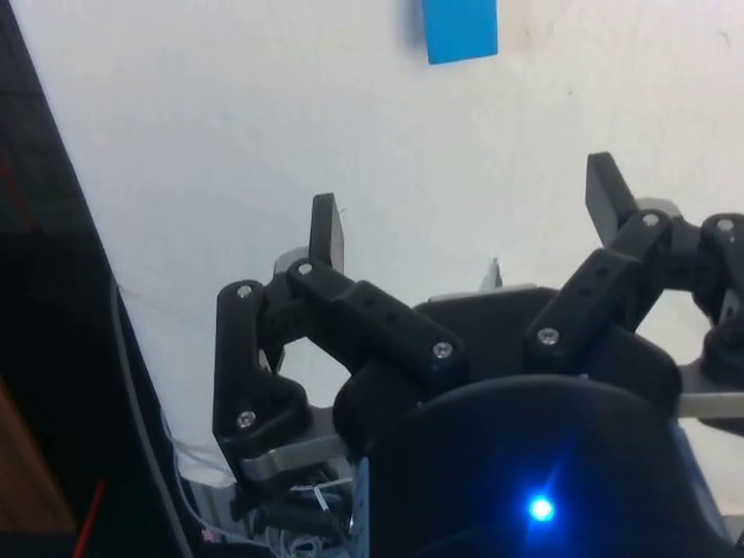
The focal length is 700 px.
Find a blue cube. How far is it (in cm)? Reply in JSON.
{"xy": [460, 28], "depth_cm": 48.4}
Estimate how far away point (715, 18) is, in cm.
52.5
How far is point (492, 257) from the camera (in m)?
0.675
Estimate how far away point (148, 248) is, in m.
0.685
